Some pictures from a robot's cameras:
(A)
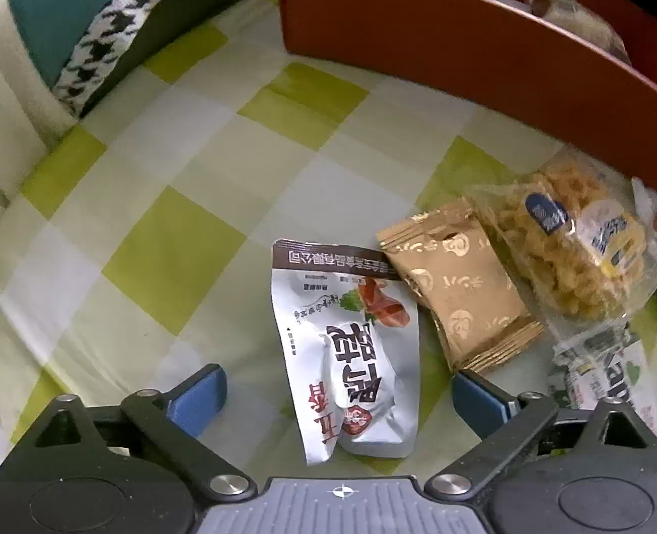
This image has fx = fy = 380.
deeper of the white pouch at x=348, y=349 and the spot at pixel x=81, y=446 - the white pouch at x=348, y=349
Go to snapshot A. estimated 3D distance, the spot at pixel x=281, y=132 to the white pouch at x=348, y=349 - 11.8 cm
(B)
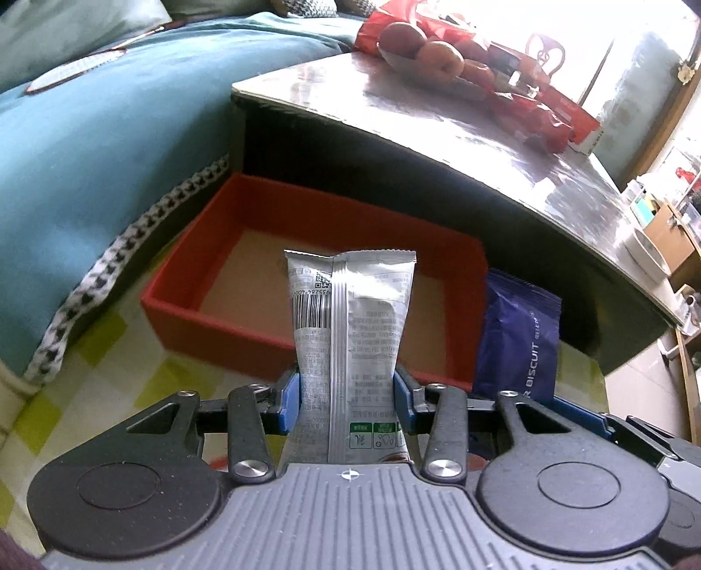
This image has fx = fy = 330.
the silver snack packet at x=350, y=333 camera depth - 13.1 cm
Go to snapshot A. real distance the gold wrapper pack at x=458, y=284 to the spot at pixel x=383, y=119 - 10.1 cm
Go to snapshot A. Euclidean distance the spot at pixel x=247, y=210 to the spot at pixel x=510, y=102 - 16.1 cm
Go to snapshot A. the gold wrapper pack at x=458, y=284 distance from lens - 15.4 cm
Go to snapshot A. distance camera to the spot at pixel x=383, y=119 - 19.5 cm
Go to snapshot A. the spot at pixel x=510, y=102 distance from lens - 18.8 cm
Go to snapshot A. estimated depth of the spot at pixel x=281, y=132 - 19.1 cm
